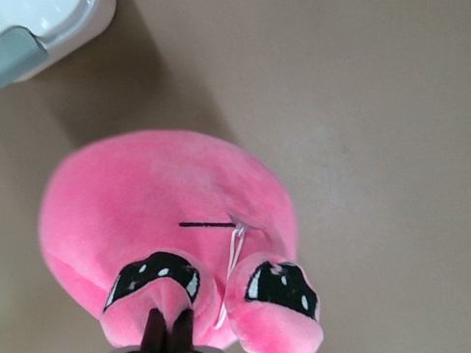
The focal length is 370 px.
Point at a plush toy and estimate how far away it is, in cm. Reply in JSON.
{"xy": [170, 221], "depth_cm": 20.7}
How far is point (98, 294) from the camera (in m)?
0.205
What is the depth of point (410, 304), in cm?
52.3
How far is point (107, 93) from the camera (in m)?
0.484
